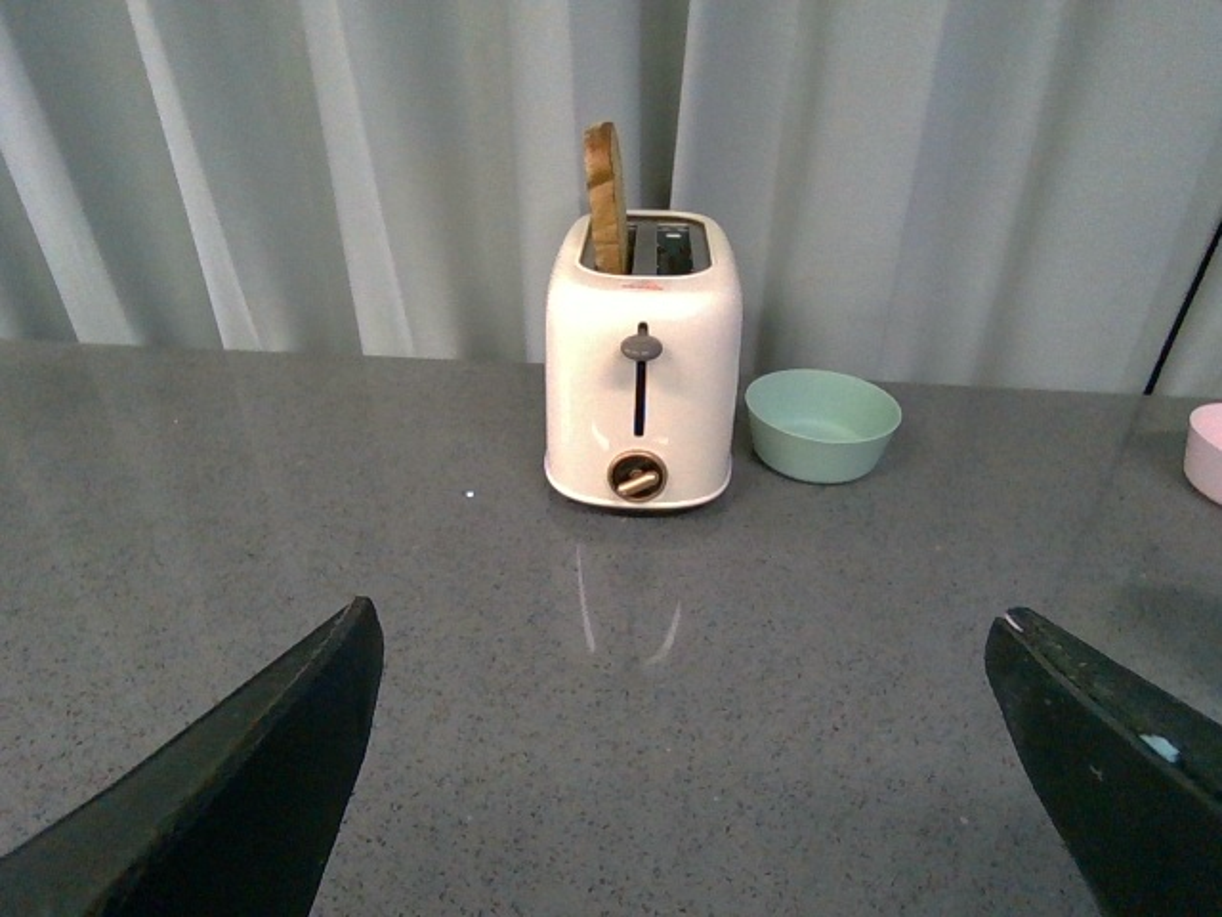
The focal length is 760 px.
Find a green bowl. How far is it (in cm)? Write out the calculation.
Position in the image: (825, 425)
Edge pixels: (751, 426), (898, 426)
Size in pixels = 898 - 751 = 147 px
True size ≈ 11.4 cm
Depth = focal length * true size / size in pixels = 760 * 11.4 / 147 = 58.9 cm
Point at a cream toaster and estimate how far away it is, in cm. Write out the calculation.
Position in the image: (646, 339)
Edge pixels: (544, 357), (737, 363)
Size in pixels = sqrt((737 - 544)^2 + (363 - 357)^2) = 193 px
True size ≈ 12.3 cm
Depth = focal length * true size / size in pixels = 760 * 12.3 / 193 = 48.4 cm
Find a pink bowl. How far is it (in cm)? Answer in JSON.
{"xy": [1203, 457], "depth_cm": 57.2}
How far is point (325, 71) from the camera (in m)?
0.621
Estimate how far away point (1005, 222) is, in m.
0.661
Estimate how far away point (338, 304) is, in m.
0.774
